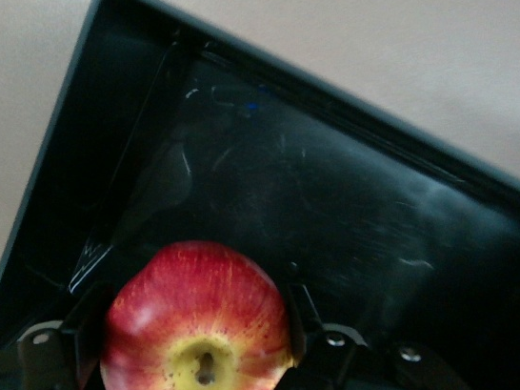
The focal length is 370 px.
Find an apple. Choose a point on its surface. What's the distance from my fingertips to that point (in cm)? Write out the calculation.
Where the fingertips would meet: at (198, 310), depth: about 16.4 cm
Apple: at (198, 319), depth: about 12.3 cm
Forward = object depth - fingertip depth = 12.3 - 16.4 = -4.1 cm
Right of the fingertips: about 0.2 cm
Down from the fingertips: about -1.3 cm
Straight-line distance = sqrt(forward^2 + right^2 + down^2) = sqrt((-4.1)^2 + 0.2^2 + (-1.3)^2) = 4.3 cm
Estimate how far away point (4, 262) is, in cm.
19.1
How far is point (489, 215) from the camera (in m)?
0.250
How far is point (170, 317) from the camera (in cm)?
12.2
